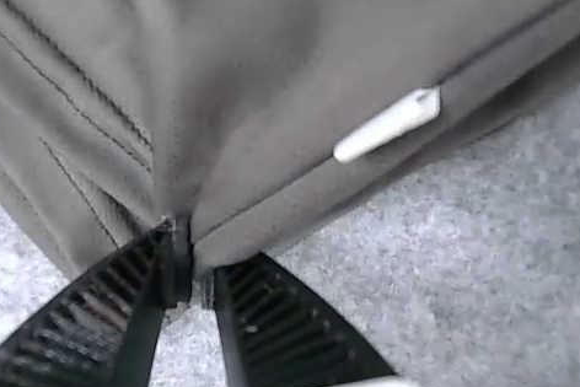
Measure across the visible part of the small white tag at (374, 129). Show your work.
Real span: about 2.6 cm
Opposite edges: (333, 150), (438, 98)
Apparent span = sqrt((438 - 333)^2 + (150 - 98)^2) = 117 px
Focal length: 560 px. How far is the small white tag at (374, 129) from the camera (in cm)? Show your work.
Depth = focal length * real span / apparent span = 560 * 2.6 / 117 = 12.4 cm
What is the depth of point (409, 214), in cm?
13.4
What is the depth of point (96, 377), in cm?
9.2
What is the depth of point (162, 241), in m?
0.130
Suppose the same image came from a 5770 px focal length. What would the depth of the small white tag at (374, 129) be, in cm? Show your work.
Depth = focal length * real span / apparent span = 5770 * 2.6 / 117 = 128.2 cm
